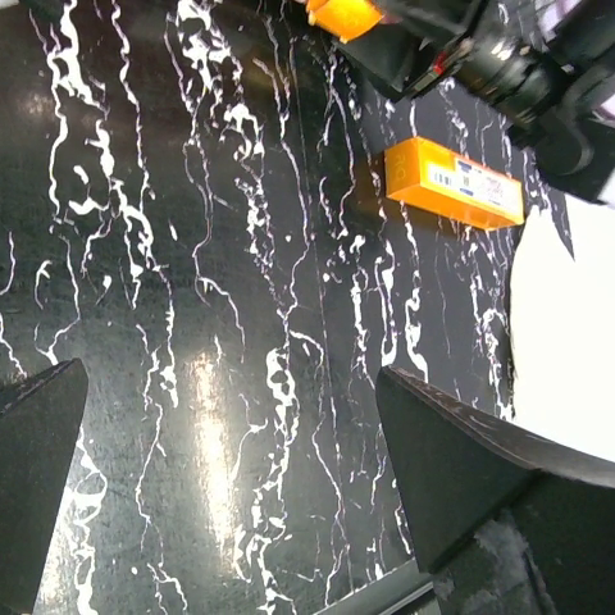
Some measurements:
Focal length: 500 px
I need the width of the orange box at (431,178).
58 mm
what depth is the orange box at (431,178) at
452 mm
